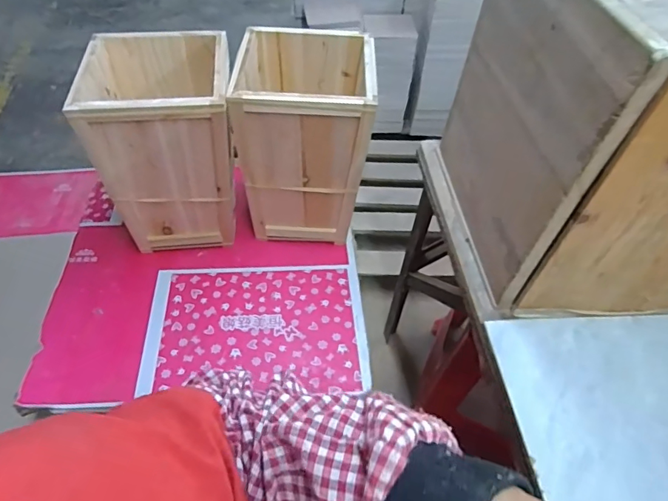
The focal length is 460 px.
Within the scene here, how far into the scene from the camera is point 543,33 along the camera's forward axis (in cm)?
50.5

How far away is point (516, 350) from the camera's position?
0.599 m

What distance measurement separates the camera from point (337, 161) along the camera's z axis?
84.1cm

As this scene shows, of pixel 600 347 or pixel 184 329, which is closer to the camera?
pixel 600 347

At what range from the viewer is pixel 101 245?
3.302 feet

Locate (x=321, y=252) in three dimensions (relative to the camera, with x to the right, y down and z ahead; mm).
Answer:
(-31, 3, 1036)

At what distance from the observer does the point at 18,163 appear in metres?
1.875

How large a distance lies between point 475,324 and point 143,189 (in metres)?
0.627

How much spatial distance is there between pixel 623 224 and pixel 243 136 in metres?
0.576

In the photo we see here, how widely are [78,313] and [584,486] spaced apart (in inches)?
33.94

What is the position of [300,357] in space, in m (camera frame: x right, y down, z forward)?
(-0.064, 0.198, 0.865)

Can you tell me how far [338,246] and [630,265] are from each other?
0.588 meters

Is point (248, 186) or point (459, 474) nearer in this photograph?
point (459, 474)

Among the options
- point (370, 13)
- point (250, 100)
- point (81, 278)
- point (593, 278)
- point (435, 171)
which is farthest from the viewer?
point (370, 13)

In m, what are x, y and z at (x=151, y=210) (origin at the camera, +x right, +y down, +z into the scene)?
(-0.365, -0.081, 0.903)

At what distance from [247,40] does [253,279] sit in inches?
18.62

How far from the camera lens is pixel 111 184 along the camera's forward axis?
31.79 inches

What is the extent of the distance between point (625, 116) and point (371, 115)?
16.20 inches

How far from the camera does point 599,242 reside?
53.4 centimetres

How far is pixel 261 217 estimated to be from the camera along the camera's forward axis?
97.2 cm

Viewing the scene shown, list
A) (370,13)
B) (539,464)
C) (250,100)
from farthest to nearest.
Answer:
(370,13) > (250,100) > (539,464)

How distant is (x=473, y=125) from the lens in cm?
69.5
